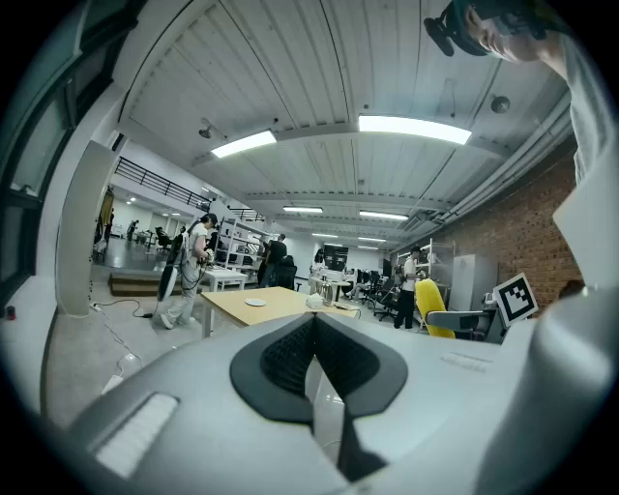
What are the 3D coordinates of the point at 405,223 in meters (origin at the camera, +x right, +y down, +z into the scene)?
(2.932, -0.612, 4.051)

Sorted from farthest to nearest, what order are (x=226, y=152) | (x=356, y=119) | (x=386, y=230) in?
(x=386, y=230) → (x=226, y=152) → (x=356, y=119)

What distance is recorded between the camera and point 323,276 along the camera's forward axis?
323.6 cm

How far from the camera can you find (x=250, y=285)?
425.7cm

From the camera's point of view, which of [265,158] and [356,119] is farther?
[265,158]

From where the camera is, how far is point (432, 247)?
2711 mm

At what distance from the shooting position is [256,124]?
162.7cm

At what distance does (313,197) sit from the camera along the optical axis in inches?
139.93

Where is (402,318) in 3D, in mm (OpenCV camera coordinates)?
(1878, 1551, 2512)

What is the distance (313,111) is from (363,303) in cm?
481.6

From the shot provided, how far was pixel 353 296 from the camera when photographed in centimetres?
465.7

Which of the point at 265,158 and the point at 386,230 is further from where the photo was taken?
the point at 386,230

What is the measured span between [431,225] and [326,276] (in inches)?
138.80

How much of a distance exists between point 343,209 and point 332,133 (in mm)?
2842

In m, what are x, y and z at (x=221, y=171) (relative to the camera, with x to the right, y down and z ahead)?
(-2.136, -1.719, 2.948)

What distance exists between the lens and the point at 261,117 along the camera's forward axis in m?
1.514

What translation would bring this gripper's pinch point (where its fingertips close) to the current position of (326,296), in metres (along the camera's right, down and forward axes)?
(0.129, 0.431, 1.170)

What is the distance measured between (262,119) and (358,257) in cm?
541.2

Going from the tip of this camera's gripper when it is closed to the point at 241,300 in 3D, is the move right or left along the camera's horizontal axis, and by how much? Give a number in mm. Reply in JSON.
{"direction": "left", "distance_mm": 536}

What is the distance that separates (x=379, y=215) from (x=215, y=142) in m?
3.716

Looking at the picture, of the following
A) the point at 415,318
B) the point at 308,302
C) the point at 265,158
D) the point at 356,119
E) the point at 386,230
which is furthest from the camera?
the point at 386,230

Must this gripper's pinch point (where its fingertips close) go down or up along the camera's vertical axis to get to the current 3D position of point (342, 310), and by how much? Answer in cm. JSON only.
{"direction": "down", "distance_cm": 53.2}

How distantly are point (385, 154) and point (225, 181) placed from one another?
377.4cm

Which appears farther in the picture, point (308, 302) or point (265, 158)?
point (265, 158)

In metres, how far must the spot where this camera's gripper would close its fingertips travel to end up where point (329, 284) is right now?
1.284

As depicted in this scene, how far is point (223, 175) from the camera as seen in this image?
3.120 meters

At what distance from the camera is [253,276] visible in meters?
4.399
